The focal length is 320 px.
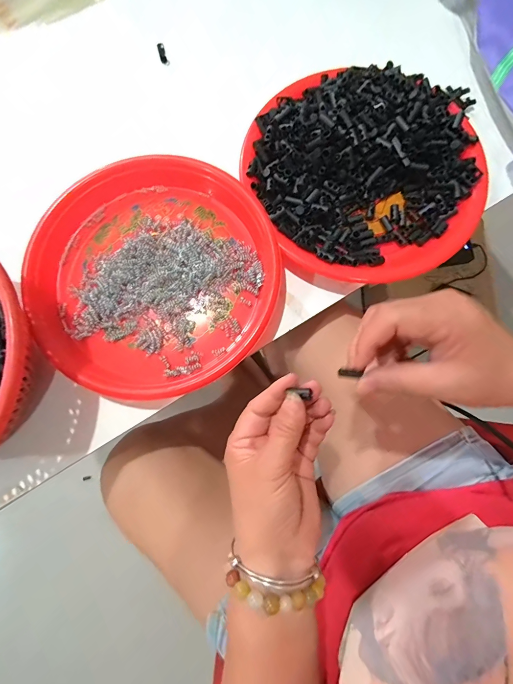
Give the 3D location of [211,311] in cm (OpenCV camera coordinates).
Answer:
(-4.7, -3.2, 33.5)

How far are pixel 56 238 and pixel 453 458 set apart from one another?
494 mm

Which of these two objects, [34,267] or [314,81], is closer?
[34,267]

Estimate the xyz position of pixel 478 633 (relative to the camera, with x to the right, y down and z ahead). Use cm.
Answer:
(11.8, 15.4, 16.9)

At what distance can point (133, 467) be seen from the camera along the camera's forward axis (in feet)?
1.196

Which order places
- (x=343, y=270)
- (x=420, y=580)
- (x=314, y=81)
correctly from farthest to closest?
1. (x=314, y=81)
2. (x=343, y=270)
3. (x=420, y=580)

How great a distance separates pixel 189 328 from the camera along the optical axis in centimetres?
33.2

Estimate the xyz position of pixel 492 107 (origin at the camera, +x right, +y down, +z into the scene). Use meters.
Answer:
(0.280, -0.279, 0.380)

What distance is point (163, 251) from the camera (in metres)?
0.341

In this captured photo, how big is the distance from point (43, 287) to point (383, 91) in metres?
0.411

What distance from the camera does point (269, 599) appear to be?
19.7 centimetres

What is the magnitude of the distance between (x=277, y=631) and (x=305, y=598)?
0.094ft

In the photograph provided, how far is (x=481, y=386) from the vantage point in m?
0.190

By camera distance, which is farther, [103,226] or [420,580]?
[103,226]

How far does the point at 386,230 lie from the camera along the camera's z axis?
0.351m

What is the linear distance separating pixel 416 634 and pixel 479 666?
0.030 meters

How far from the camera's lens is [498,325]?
190mm

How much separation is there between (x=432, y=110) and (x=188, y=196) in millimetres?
272

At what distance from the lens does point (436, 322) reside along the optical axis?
18.7 cm

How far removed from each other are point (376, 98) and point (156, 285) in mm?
302

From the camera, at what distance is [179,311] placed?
1.092 feet

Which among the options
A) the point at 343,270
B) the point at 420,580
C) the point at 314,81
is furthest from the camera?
the point at 314,81

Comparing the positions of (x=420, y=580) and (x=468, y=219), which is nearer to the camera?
(x=420, y=580)
